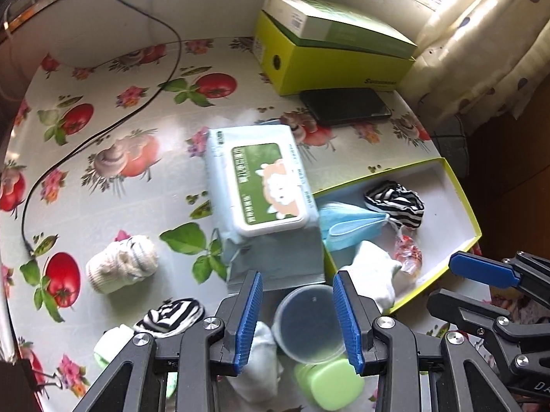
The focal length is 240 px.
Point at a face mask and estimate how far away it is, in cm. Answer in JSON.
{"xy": [348, 222], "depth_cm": 25.5}
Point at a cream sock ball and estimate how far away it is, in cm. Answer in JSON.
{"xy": [122, 265], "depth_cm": 17.4}
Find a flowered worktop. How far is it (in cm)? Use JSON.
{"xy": [103, 197], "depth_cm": 22.1}
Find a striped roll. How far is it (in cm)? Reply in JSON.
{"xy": [396, 199], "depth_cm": 28.8}
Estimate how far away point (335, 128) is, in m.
0.346
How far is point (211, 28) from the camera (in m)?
0.328
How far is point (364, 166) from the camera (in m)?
0.333
